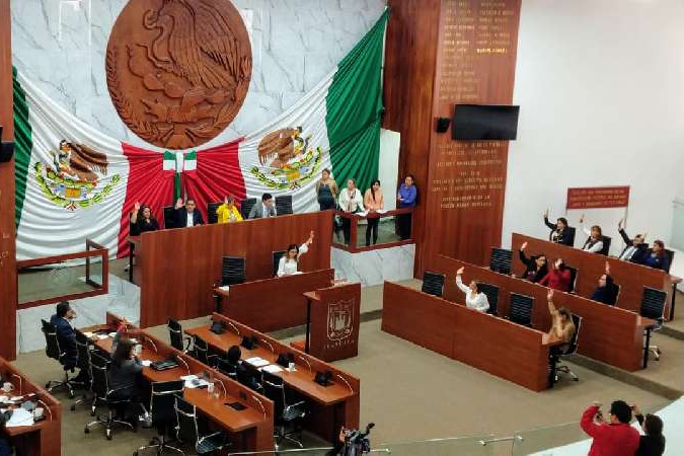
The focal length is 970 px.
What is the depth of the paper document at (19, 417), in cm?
896.9
